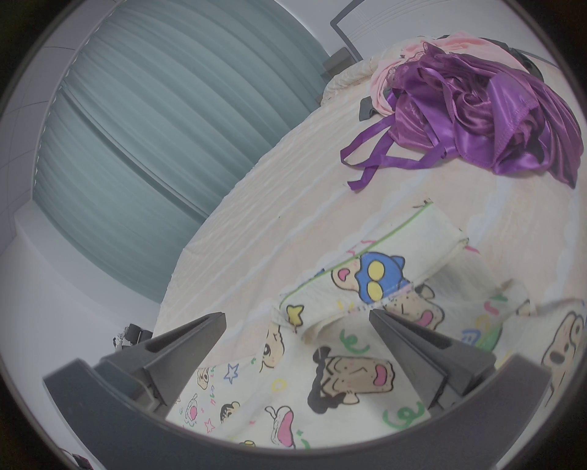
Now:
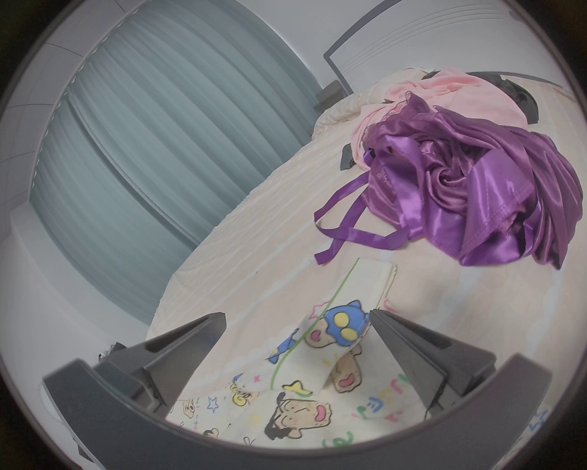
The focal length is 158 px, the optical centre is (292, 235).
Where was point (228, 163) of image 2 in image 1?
[235, 133]
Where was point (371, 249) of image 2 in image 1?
[406, 171]
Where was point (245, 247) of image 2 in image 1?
[262, 201]
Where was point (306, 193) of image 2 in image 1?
[325, 145]
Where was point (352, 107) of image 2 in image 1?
[364, 70]
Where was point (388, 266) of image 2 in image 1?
[428, 180]
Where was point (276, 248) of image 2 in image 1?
[299, 193]
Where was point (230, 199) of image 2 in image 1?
[238, 170]
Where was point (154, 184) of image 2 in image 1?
[160, 160]
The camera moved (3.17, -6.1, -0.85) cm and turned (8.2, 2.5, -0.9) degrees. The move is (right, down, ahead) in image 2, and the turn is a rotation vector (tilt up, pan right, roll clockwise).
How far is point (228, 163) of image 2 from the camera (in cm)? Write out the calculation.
Match in image 1: (235, 133)
Lens distortion: too large to triangulate
Estimated depth ≈ 111.0 cm
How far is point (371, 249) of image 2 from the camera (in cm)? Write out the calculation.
Match in image 1: (406, 171)
Lens distortion: too large to triangulate
Estimated depth ≈ 16.2 cm
